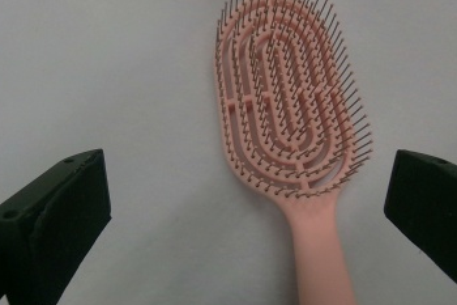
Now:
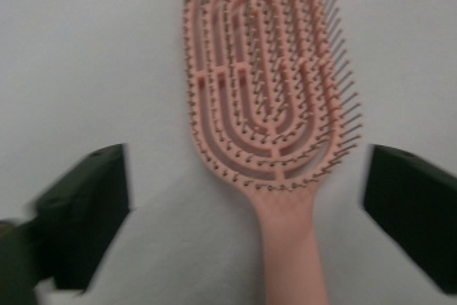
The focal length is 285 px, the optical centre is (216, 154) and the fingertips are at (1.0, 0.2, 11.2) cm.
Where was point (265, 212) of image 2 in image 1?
[295, 217]
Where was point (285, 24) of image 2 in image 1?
[301, 59]
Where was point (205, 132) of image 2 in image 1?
[237, 151]
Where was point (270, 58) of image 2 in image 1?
[291, 88]
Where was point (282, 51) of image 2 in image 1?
[301, 82]
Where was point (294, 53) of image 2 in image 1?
[310, 83]
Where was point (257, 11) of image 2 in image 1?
[278, 49]
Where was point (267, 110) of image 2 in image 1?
[290, 131]
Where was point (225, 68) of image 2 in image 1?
[252, 97]
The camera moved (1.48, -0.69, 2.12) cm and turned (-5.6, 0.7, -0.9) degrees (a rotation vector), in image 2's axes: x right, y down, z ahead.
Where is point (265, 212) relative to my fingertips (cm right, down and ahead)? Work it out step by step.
Same point in image 1: (295, 217)
Lens distortion: small
Corrected for the turn = (295, 217) rotated by (5.6, -0.7, 0.9) degrees = (289, 189)
Parallax in x = 289 - 265 = 24 px
Pixels from centre = 289 - 216 = 73 px
Depth = (focal length · move right - pixels from centre · move ahead) / parallax = (285 · 1.48 - 73 · 2.12) / 24 = (421.8 - 154.76) / 24 = 267.04 / 24 = 11.1 cm
Right of the camera = (x - centre x) · depth / focal length = (265 - 216) · 11.1 / 285 = 1.9 cm
Down from the camera = (y - centre y) · depth / focal length = (212 - 154) · 11.1 / 285 = 2.3 cm
Offset = (right, down, depth) - fingertips = (1.9, 2.3, 11.1) - (1.0, 0.2, 11.2) = (0.9, 2.1, -0.1) cm
Between the fingers? no
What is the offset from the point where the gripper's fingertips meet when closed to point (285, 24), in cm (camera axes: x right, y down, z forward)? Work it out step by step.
Same point in image 1: (301, 59)
Lens distortion: small
Corrected for the turn = (301, 59) rotated by (5.6, -0.7, 0.9) degrees = (302, 29)
Parallax in x = 302 - 285 = 17 px
Pixels from centre = 302 - 216 = 86 px
Depth = (focal length · move right - pixels from centre · move ahead) / parallax = (285 · 1.48 - 86 · 2.12) / 17 = (421.8 - 182.32) / 17 = 239.48 / 17 = 14.1 cm
Right of the camera = (x - centre x) · depth / focal length = (285 - 216) · 14.1 / 285 = 3.4 cm
Down from the camera = (y - centre y) · depth / focal length = (24 - 154) · 14.1 / 285 = -6.4 cm
Offset = (right, down, depth) - fingertips = (3.4, -6.4, 14.1) - (1.0, 0.2, 11.2) = (2.4, -6.6, 2.9) cm
Between the fingers? no
